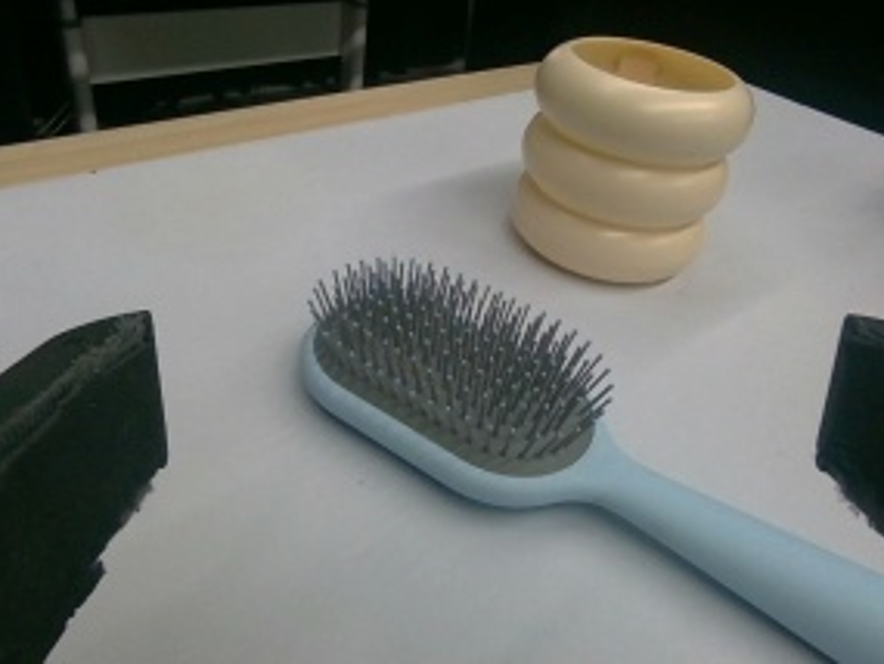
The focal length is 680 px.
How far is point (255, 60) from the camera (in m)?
1.790
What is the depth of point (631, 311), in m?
0.327
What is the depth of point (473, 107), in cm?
52.0
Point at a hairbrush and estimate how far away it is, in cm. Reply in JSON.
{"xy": [448, 370], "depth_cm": 23.4}
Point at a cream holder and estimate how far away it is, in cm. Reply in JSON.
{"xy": [637, 128], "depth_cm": 29.0}
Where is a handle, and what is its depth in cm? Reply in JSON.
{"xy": [857, 615], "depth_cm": 18.6}
